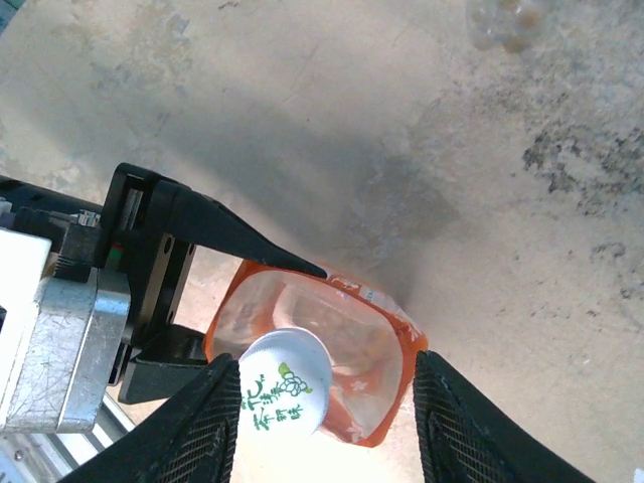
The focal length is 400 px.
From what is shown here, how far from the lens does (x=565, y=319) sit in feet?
0.92

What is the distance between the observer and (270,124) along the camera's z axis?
0.37 metres

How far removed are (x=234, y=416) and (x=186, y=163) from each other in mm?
333

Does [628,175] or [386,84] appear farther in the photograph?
[386,84]

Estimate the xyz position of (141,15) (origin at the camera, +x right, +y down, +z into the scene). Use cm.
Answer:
(-19.8, -24.6, 42.9)

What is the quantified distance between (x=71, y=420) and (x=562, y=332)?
0.976ft

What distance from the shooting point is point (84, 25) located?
0.45 m

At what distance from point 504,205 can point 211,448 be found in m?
0.29

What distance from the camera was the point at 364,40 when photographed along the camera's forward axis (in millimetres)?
357

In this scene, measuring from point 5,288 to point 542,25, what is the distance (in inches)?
15.36

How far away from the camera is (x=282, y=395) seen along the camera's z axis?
0.357 feet

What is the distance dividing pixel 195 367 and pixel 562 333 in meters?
0.25

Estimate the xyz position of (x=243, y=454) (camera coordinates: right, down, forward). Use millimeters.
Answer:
(-65, 177, 322)

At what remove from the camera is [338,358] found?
7.02 inches

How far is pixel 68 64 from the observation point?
443 millimetres

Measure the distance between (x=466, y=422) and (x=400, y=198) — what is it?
27.3 cm

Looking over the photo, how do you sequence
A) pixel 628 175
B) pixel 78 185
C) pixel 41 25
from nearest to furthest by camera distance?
pixel 628 175 < pixel 78 185 < pixel 41 25

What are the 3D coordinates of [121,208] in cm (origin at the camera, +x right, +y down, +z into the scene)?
(-8.2, -1.2, 16.1)

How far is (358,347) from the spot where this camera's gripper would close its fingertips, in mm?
85

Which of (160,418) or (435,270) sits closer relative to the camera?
(160,418)

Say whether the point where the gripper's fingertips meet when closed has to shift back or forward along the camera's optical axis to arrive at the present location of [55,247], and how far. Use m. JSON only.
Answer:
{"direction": "forward", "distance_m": 0.017}

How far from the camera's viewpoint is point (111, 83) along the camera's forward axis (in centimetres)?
42.3

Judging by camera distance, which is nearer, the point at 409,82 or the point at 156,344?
the point at 156,344

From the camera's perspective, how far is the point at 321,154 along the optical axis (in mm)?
349

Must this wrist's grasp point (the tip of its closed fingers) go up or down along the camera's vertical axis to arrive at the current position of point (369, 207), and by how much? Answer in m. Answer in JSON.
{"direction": "up", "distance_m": 0.059}

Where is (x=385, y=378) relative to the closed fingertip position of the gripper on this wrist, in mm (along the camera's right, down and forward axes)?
(26, 28, 76)

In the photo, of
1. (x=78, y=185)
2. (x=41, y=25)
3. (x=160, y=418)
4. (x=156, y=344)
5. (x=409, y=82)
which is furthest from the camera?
(x=41, y=25)
